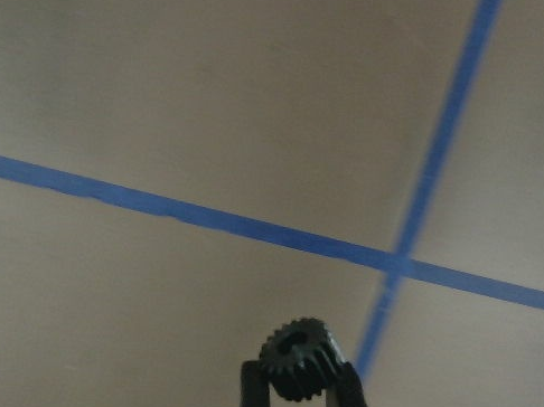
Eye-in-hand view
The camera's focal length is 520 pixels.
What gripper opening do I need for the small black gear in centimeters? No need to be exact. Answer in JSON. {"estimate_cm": 2}
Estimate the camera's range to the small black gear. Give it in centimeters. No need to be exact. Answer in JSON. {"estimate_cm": 14}
